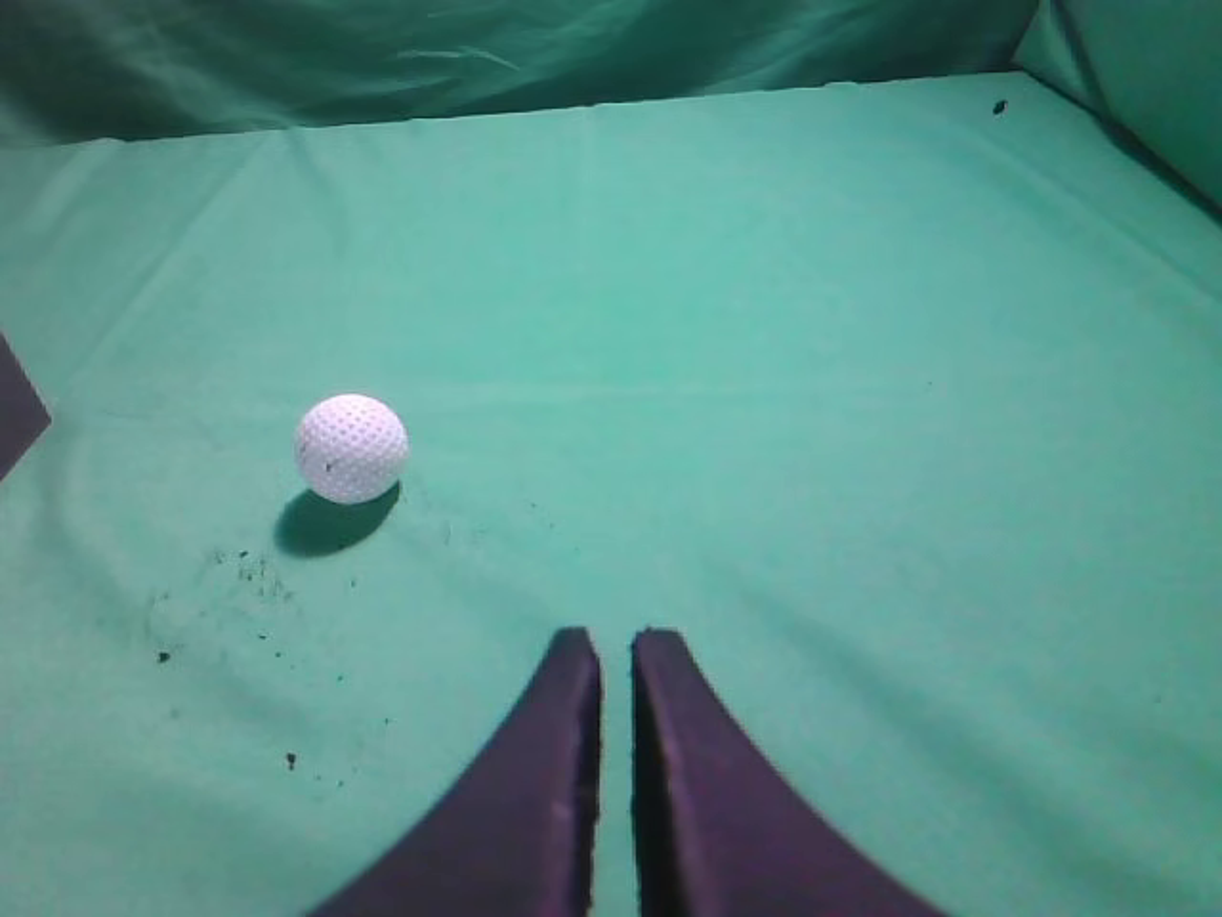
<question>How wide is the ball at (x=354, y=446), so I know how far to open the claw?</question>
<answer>About 3.9 cm, judging by the image.</answer>
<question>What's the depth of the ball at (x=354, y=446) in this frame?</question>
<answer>It's roughly 32.2 cm from the lens.</answer>
